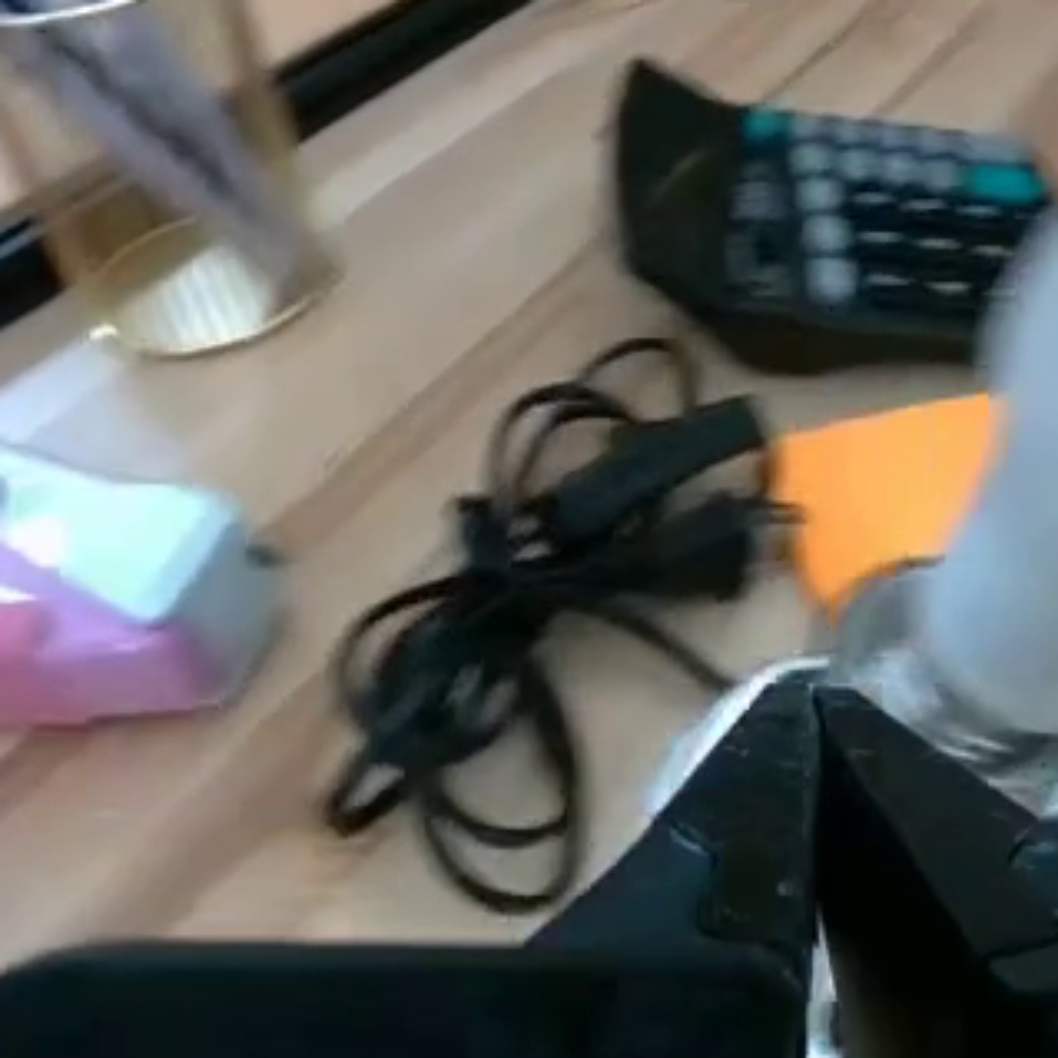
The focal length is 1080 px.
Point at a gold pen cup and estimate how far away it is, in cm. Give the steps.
Location: (114, 67)
Endpoints: (15, 173), (271, 80)
Apparent span = sqrt((271 - 15)^2 + (173 - 80)^2) = 272 px
Real span: about 7.2 cm
Distance = focal length * real span / apparent span = 1080 * 7.2 / 272 = 28.6 cm
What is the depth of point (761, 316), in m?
0.28
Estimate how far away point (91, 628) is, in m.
0.21
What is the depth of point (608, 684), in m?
0.24
